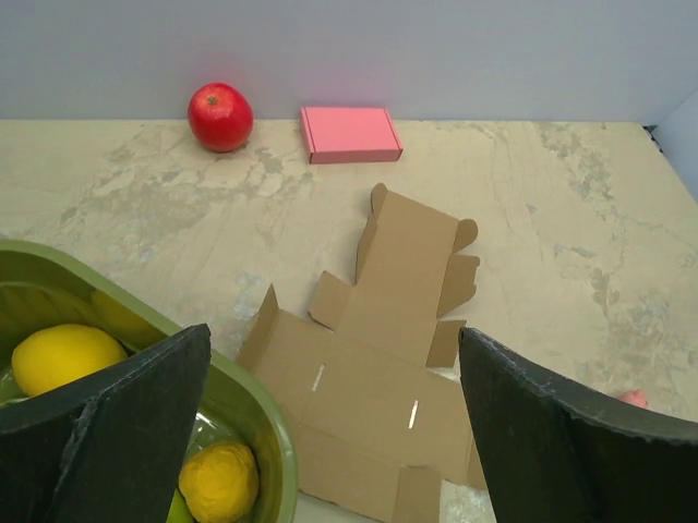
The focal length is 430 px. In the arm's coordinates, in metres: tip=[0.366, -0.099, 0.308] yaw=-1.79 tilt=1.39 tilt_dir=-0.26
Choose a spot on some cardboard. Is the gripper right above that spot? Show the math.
Cardboard: at (382, 425)
Going straight down, the gripper lands at: (282, 451)
Offset right in the image ~ 0.096 m
Offset up in the image ~ 0.026 m
Image right, in the arm's axes = (cos(yaw), sin(yaw)) = (cos(-1.79), sin(-1.79)) = (-0.217, -0.976)
Image up, in the arm's axes = (-sin(yaw), cos(yaw)) = (0.976, -0.217)
Move = offset right * image right + offset up * image up = 0.096 * (-0.217, -0.976) + 0.026 * (0.976, -0.217) = (0.005, -0.099) m
Target = tip + move = (0.366, -0.099) + (0.005, -0.099) = (0.371, -0.198) m
Distance to move = sqrt(0.005**2 + (-0.099)**2) = 0.099 m
Lined up (within 0.02 m)? 0.099 >= 0.02, so no
